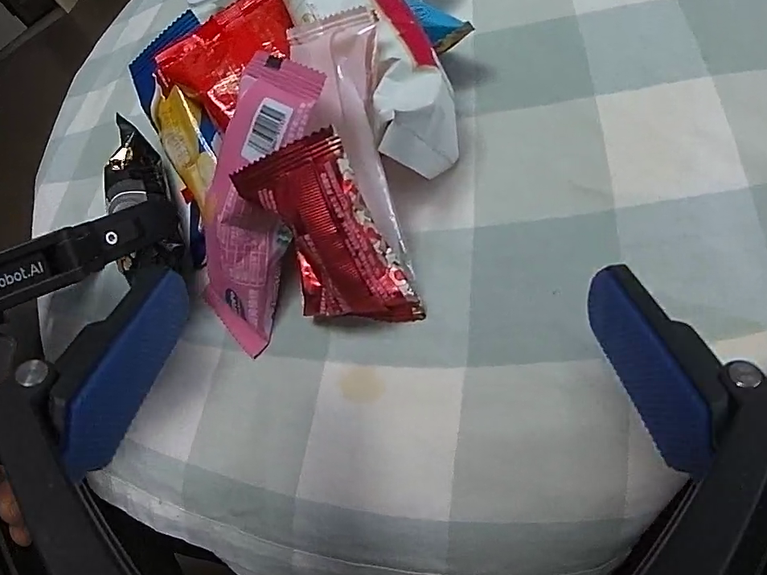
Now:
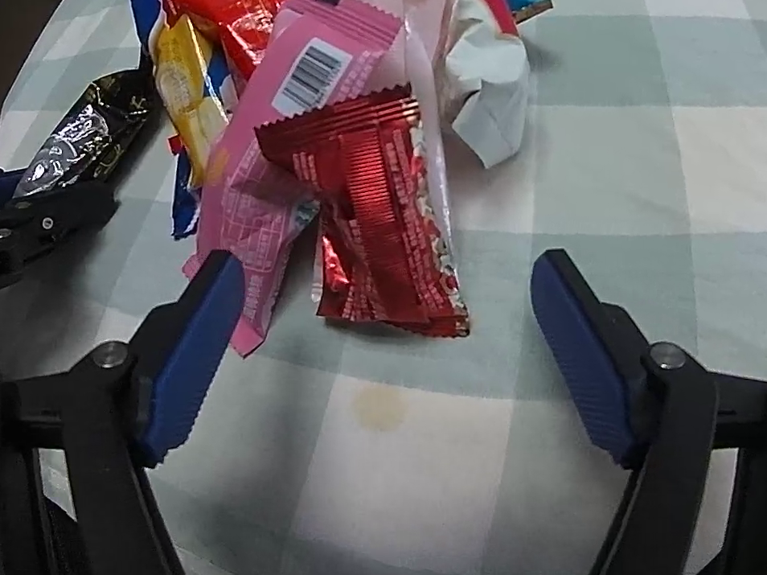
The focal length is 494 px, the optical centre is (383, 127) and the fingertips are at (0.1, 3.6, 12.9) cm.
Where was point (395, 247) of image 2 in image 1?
[342, 252]
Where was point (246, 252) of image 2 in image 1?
[242, 272]
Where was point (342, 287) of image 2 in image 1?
[316, 290]
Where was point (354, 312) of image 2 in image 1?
[328, 308]
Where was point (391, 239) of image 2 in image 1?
[337, 246]
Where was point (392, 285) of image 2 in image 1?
[347, 283]
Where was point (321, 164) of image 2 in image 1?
[278, 196]
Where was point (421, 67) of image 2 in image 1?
[354, 106]
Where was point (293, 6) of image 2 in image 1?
[250, 72]
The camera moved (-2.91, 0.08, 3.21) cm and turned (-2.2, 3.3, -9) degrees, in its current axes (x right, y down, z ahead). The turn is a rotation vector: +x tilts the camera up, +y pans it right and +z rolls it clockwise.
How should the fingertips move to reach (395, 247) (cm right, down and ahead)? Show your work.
In image 1: (342, 252)
Lens distortion: small
With the camera's turn undone = (342, 252) rotated by (2.2, -3.3, 9) degrees = (296, 223)
Disparity in x = 296 − 395 = -99 px
Pixels from centre = 296 − 383 = -87 px
Depth = (focal length × move right − pixels from centre × move ahead) ÷ disparity = (494 × (-2.91) − (-87) × 3.21) ÷ (-99) = (-1437.54 − (-279.27)) ÷ (-99) = -1158.27 ÷ (-99) = 11.7 cm
Right of the camera = (x − centre x) × depth ÷ focal length = (395 − 383) × 11.7 ÷ 494 = 0.3 cm
Down from the camera = (y − centre y) × depth ÷ focal length = (247 − 127) × 11.7 ÷ 494 = 2.8 cm
From the fingertips = (right, down, depth) − fingertips = (0.3, 2.8, 11.7) − (0.1, 3.6, 12.9) = (0.2, -0.8, -1.2) cm
Would the fingertips close on that exact spot? maybe
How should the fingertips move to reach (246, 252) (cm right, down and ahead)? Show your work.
In image 1: (242, 272)
Lens distortion: too large to triangulate
Estimated depth ≈ 13.7 cm
Right of the camera ≈ -4.0 cm
Down from the camera ≈ 3.7 cm
From the fingertips = (right, down, depth) − fingertips = (-4.0, 3.7, 13.7) − (0.1, 3.6, 12.9) = (-4.1, 0.1, 0.8) cm
Would the fingertips close on that exact spot? maybe
